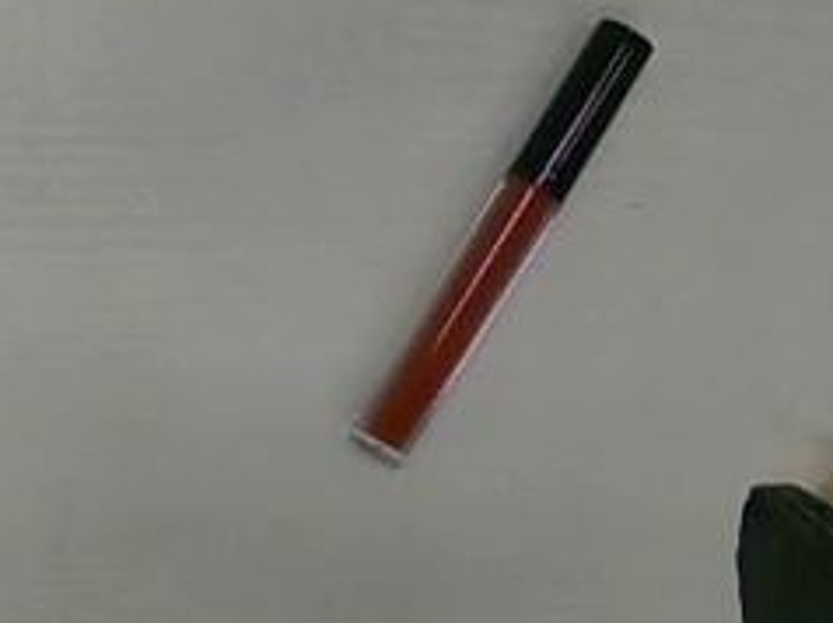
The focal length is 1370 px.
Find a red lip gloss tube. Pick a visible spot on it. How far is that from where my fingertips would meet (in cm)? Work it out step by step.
Where the fingertips would meet: pixel (316, 507), depth ≈ 14.9 cm
Red lip gloss tube: pixel (610, 64), depth ≈ 28.3 cm
Forward = object depth − fingertip depth = 28.3 − 14.9 = 13.4 cm
Right of the fingertips ≈ 5.6 cm
Down from the fingertips ≈ -7.6 cm
Total distance = √(forward² + right² + down²) = √(13.4² + 5.6² + (-7.6)²) = 16.4 cm
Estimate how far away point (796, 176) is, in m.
0.31
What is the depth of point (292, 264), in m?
0.28
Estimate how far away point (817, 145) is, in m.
0.31
